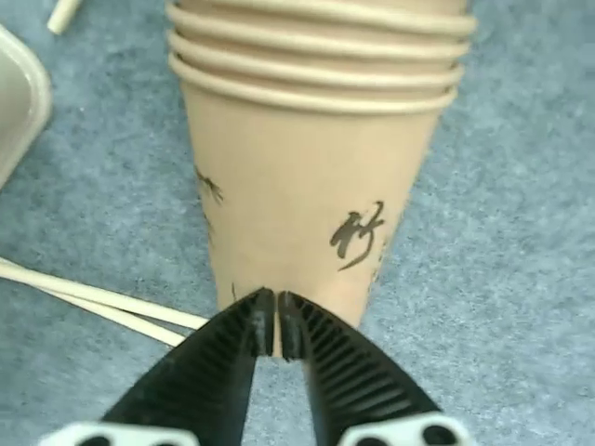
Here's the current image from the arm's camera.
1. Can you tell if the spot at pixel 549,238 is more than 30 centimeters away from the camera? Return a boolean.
False
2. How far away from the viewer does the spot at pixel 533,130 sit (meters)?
0.153 meters.
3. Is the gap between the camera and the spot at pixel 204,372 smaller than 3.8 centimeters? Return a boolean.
False
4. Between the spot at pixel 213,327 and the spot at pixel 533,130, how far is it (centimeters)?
13.1 centimeters.
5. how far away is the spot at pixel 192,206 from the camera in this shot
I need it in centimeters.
16.9 centimeters.
